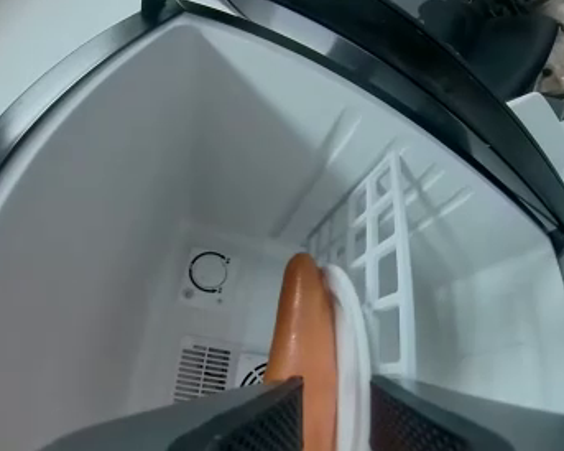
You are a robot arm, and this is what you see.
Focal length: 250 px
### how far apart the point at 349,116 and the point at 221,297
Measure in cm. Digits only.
21.2

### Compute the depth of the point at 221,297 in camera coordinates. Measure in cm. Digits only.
26.1

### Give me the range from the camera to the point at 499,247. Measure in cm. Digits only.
22.2

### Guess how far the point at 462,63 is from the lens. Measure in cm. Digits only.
12.5

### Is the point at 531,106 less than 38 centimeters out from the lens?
Yes

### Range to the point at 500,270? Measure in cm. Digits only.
23.5

